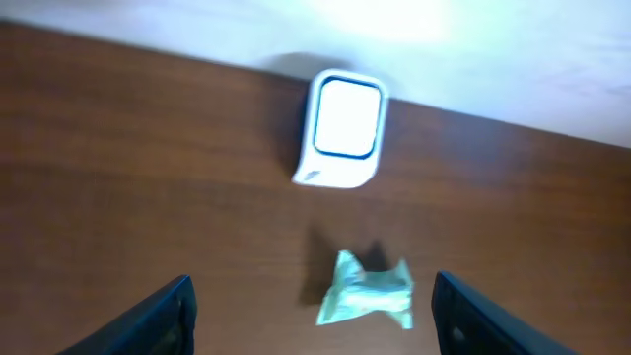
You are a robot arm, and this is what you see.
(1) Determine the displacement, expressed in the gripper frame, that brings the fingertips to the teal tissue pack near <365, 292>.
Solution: Right: 5 cm / down: 19 cm / forward: 19 cm.
